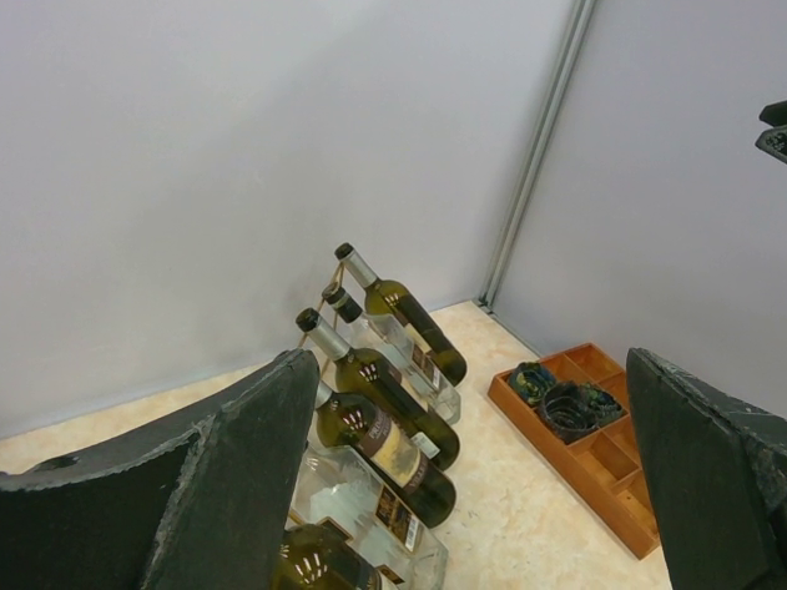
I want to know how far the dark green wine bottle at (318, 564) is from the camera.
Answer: About 457 mm
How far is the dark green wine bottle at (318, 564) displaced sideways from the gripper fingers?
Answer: Left 128 mm
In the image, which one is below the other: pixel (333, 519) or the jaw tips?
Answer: Pixel (333, 519)
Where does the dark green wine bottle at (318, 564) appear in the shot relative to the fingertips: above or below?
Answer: Below
